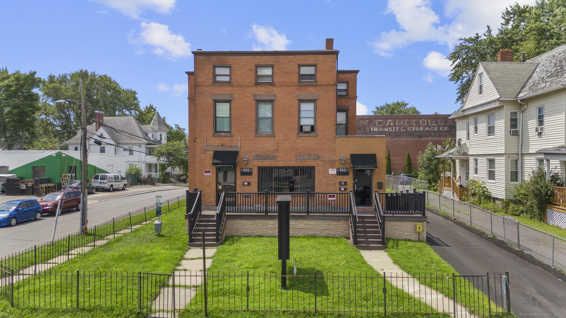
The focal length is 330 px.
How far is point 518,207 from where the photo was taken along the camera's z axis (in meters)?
21.2

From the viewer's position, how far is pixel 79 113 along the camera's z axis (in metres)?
73.1

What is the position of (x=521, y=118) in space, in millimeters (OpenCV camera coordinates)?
(16451, -2794, 22969)

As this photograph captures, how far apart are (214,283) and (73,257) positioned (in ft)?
20.6

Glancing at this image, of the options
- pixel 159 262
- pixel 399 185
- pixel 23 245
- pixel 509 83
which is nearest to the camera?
pixel 159 262

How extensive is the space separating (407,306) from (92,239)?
13595mm

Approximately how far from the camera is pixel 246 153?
17.4 metres

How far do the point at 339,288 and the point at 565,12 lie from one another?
36.7 metres

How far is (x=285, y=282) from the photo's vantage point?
30.6 ft

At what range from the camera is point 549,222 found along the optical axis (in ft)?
61.1

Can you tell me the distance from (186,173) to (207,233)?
42.3 meters

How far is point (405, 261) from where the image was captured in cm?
1159

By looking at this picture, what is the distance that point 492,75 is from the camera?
25.0 m

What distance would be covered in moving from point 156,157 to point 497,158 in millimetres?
47193

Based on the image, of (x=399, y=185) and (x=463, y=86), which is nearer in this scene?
(x=399, y=185)

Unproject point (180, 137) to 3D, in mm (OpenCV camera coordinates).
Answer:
(-20303, -4181, 65812)

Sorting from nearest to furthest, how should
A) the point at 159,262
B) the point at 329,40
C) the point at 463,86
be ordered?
1. the point at 159,262
2. the point at 329,40
3. the point at 463,86

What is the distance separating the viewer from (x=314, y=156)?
17.4m

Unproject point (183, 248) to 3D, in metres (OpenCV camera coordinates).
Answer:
(-3.93, 3.52, 13.16)

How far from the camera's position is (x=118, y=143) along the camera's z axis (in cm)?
5434

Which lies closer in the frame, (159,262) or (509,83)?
(159,262)

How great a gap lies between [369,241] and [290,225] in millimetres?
3592

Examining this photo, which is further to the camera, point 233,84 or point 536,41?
point 536,41
